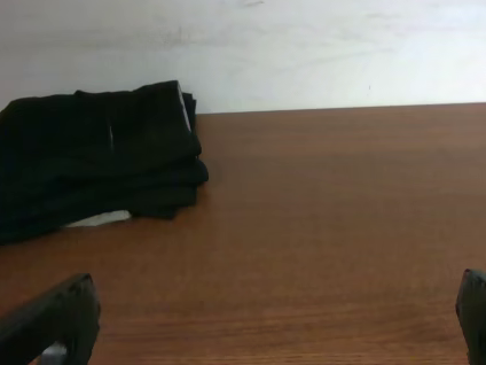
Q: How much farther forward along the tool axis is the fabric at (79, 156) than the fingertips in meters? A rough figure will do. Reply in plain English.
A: About 0.30 m along the axis.
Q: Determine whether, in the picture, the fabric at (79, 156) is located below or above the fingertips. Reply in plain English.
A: In the picture, the fabric at (79, 156) is above the fingertips.
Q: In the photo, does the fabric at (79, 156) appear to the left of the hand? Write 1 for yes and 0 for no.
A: 1
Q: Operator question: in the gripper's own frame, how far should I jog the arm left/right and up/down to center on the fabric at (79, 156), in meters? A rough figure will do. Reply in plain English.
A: Move 0.23 m left and 0.11 m down.
